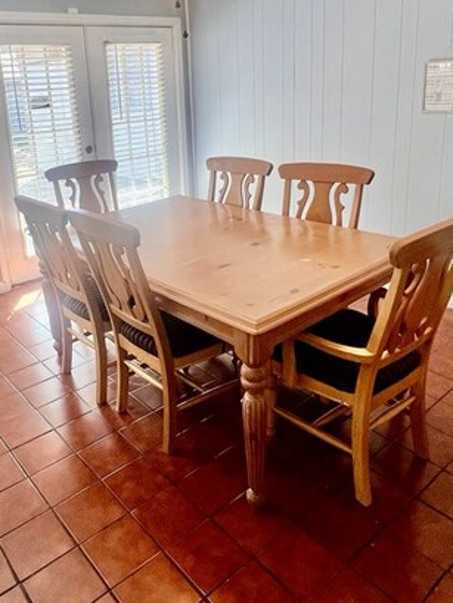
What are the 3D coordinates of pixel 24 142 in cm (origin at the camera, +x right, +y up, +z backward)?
(-149, 118, -332)

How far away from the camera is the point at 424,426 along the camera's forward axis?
6.69 feet

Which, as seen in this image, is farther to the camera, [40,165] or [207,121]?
[207,121]

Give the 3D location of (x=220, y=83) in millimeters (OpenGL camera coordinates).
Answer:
(-66, 1851, -3927)

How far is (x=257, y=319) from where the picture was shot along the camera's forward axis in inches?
59.6

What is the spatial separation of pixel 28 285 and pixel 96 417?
1803 mm

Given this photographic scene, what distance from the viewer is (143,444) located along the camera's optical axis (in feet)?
7.03

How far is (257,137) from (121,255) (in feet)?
8.21

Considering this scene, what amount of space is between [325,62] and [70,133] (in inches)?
75.6

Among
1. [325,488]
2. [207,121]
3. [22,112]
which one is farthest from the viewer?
[207,121]

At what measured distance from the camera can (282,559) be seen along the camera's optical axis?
1.70m

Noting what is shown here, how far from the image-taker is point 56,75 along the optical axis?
11.0 feet

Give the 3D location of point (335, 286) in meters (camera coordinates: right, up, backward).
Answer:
(0.34, 0.07, -1.72)

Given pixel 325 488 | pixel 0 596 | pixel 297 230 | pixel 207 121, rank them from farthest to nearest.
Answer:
1. pixel 207 121
2. pixel 297 230
3. pixel 325 488
4. pixel 0 596

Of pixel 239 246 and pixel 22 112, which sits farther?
pixel 22 112

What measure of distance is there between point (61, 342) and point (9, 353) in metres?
0.44

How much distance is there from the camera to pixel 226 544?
1.74m

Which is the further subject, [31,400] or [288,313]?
[31,400]

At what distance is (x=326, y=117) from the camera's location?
3355 millimetres

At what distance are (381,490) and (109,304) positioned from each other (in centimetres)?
120

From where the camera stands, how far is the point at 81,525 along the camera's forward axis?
70.2 inches

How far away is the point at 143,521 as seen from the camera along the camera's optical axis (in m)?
1.80

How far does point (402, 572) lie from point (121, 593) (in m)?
0.82
